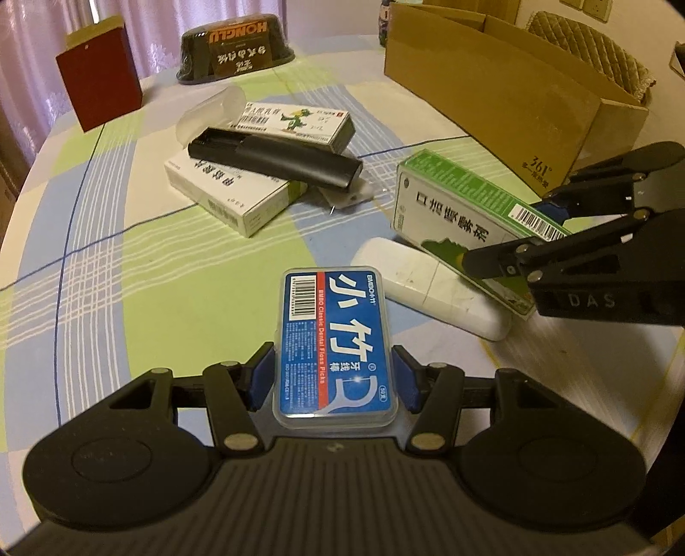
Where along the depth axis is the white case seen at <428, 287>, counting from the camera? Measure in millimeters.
The depth is 193mm.
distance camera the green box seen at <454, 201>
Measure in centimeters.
Close to 16.5cm.
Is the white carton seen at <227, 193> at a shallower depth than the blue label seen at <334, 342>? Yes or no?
No
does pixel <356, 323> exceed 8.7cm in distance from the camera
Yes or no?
Yes
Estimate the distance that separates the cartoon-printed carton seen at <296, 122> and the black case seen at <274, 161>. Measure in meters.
I'd say 0.052m.
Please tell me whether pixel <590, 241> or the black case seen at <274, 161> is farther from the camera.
The black case seen at <274, 161>, by depth.
